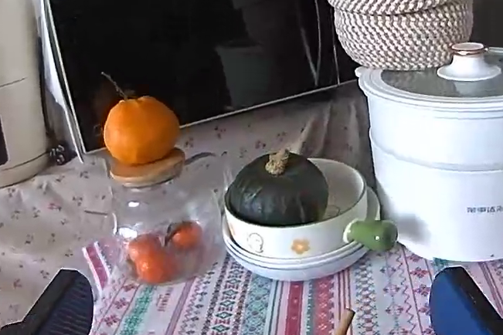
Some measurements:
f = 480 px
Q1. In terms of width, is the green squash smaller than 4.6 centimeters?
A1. no

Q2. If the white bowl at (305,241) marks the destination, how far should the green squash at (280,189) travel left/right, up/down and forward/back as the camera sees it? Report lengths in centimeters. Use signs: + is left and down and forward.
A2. (-2.3, 4.7, -2.4)

